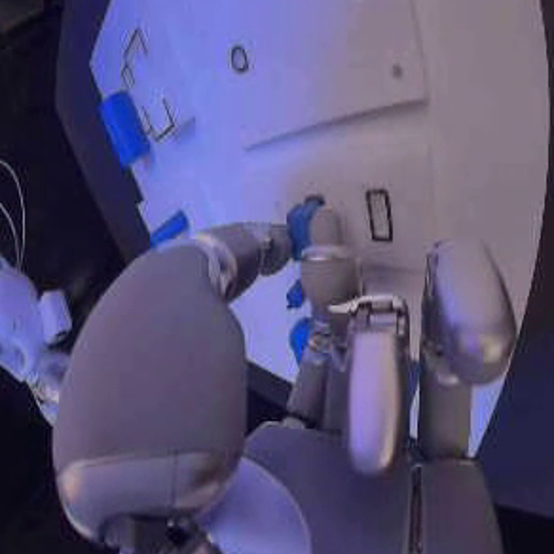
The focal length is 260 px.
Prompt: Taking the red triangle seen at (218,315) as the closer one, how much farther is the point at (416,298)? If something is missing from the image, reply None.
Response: None

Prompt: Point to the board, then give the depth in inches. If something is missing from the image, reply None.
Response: (348,50), 3.6 inches

